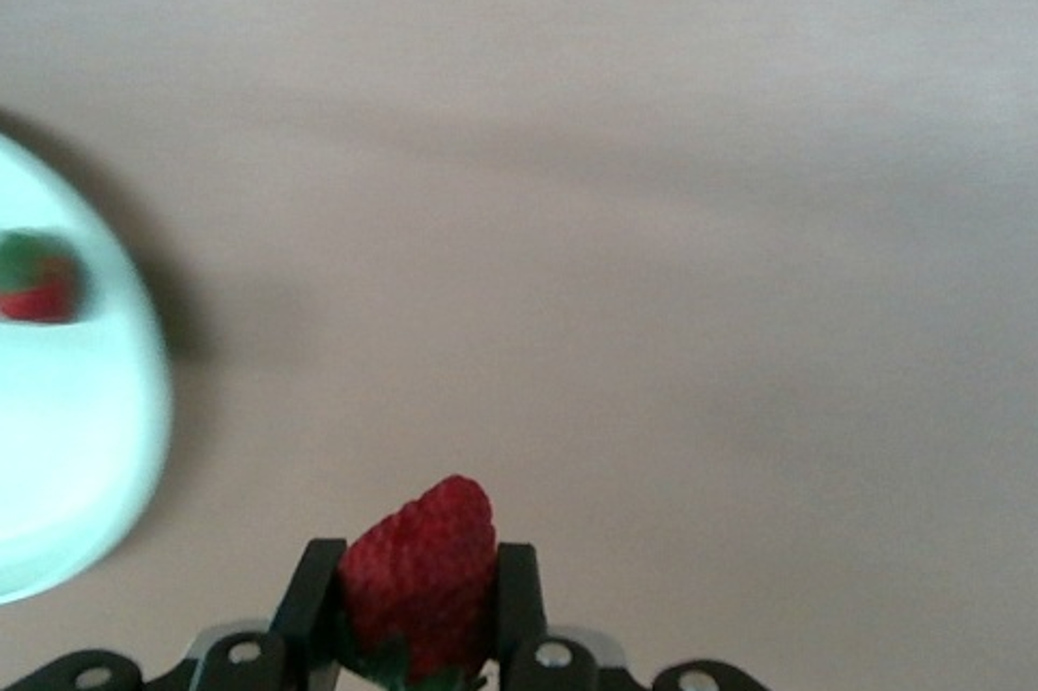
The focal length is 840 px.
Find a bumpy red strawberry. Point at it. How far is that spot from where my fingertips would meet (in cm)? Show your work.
Where the fingertips would meet: pixel (419, 621), depth: about 16.4 cm
Bumpy red strawberry: pixel (418, 584), depth: about 13.6 cm
Ahead = object depth - fingertip depth = 13.6 - 16.4 = -2.8 cm
Right of the fingertips: about 0.2 cm
Down from the fingertips: about -1.7 cm
Straight-line distance = sqrt(ahead^2 + right^2 + down^2) = sqrt((-2.8)^2 + 0.2^2 + (-1.7)^2) = 3.3 cm
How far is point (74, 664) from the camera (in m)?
0.110
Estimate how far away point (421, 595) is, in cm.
13.6
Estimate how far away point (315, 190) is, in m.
0.295
